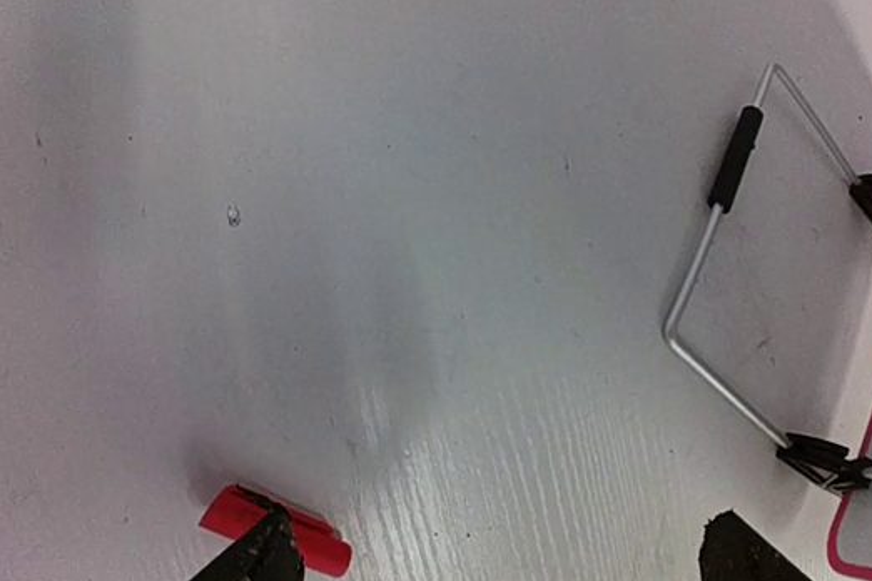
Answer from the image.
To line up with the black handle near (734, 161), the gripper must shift right.
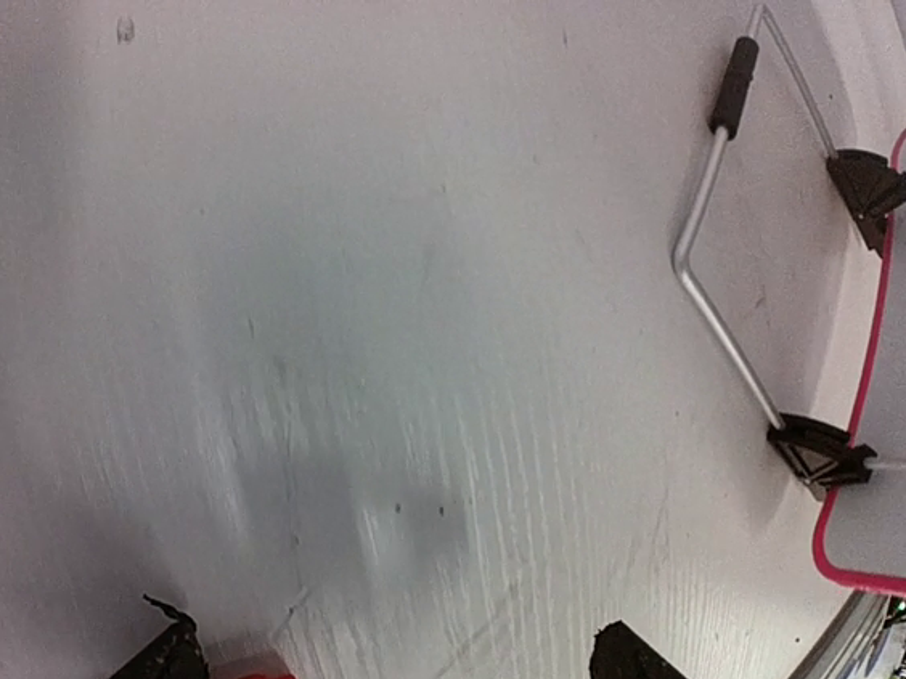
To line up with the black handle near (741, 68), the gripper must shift right.
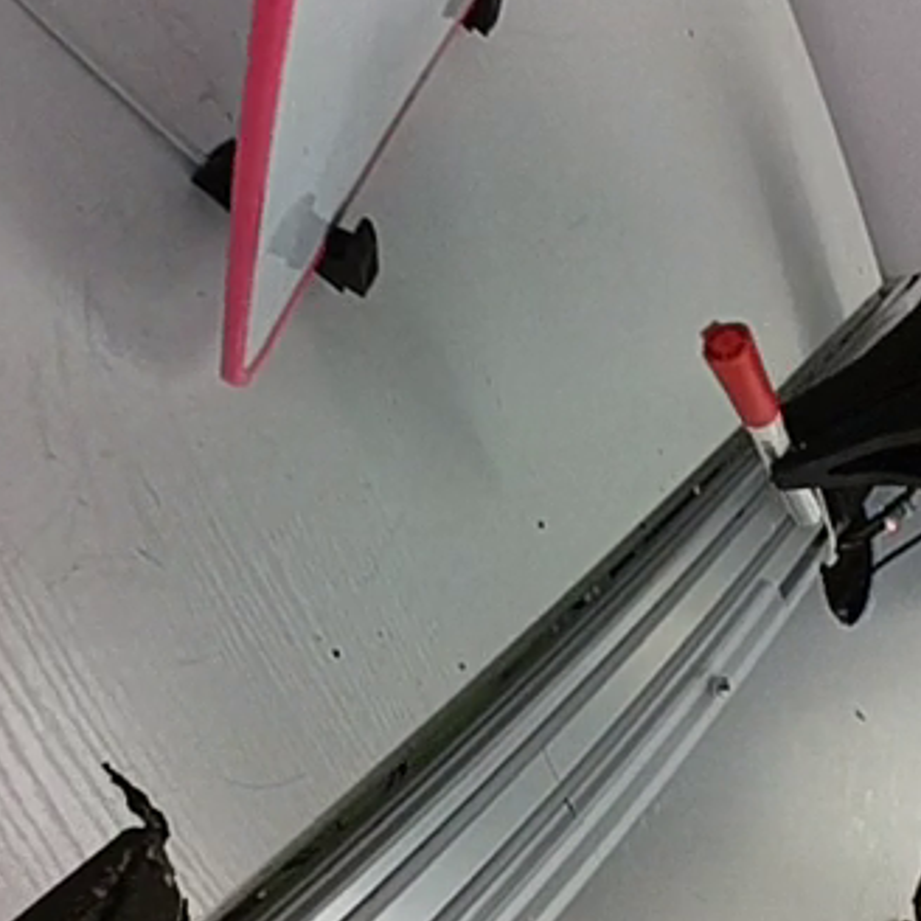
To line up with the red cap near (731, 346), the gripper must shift right.
